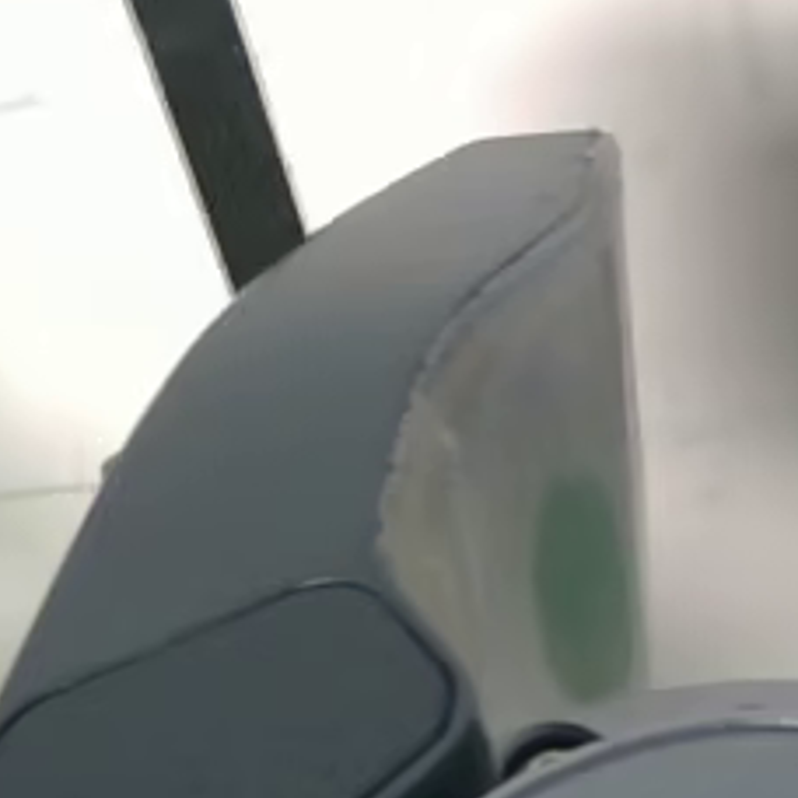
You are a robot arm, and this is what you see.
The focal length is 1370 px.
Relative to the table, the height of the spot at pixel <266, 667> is 187 millimetres.
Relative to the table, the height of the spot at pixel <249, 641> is 186 millimetres.
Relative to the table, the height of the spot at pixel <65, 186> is 0 millimetres.
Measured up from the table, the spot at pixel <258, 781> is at 194 millimetres.
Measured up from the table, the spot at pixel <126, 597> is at 182 millimetres.
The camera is 238 millimetres above the table.
